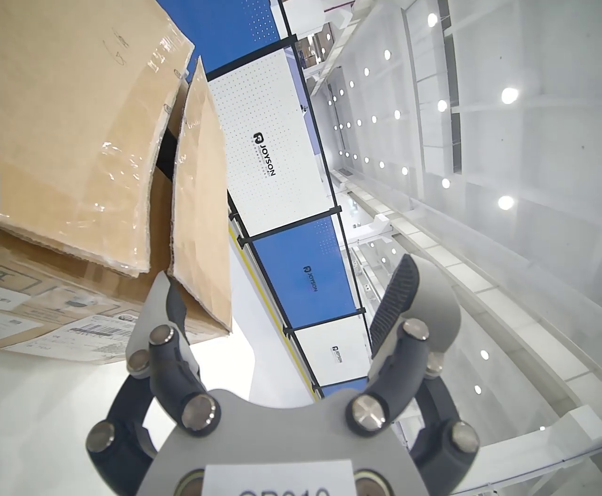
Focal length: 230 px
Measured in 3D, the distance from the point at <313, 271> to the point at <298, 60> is 2.08 m.
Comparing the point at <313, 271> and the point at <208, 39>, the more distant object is the point at <313, 271>.
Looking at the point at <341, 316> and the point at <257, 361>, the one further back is the point at <341, 316>.
